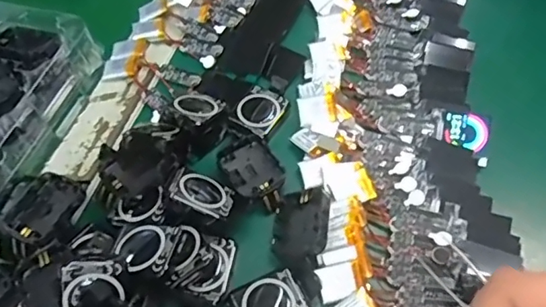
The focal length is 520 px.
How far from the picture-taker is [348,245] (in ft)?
0.93

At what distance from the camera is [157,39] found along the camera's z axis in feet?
1.29

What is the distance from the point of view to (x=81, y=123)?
1.150 feet

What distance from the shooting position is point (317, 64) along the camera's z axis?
0.36 m

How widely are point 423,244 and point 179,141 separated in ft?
0.51

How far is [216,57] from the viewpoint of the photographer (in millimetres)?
377

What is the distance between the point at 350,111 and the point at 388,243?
95 mm

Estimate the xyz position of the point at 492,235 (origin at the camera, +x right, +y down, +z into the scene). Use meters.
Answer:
(0.123, 0.046, 0.290)

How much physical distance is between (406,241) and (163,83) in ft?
0.65

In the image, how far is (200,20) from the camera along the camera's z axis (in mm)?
398

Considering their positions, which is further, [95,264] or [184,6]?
[184,6]

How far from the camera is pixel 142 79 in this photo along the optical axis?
0.37 metres

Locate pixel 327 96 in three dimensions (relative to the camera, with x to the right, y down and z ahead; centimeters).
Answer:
(3.5, -3.6, 33.1)

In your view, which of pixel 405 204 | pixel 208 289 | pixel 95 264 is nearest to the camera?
pixel 95 264

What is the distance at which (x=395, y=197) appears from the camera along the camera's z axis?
0.31 metres

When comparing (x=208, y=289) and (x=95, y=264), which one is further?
(x=208, y=289)

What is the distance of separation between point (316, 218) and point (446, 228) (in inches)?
2.91

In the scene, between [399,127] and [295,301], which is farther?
[399,127]

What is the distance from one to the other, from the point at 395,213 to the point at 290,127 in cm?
8.8

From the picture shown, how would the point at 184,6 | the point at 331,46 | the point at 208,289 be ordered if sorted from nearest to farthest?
the point at 208,289 < the point at 331,46 < the point at 184,6

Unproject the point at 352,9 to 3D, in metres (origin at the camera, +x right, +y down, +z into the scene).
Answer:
(0.060, -0.110, 0.395)

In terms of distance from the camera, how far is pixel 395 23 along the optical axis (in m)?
0.39
